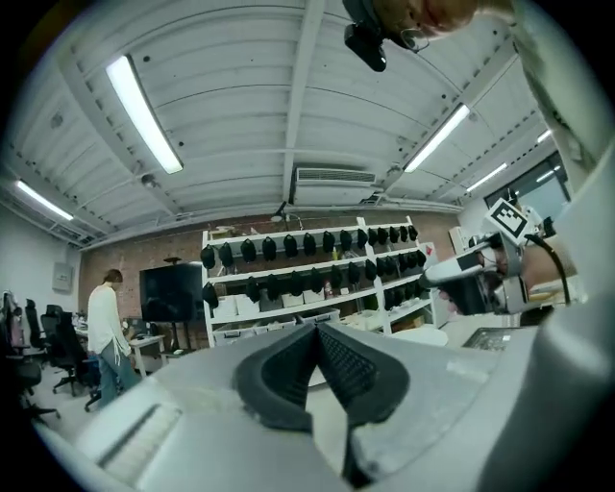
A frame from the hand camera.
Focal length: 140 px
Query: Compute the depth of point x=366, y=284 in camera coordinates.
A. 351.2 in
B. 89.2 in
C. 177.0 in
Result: B
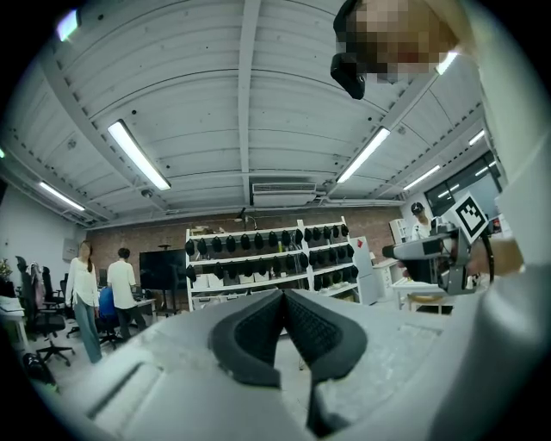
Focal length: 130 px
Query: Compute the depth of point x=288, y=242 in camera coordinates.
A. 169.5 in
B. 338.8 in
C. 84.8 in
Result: C
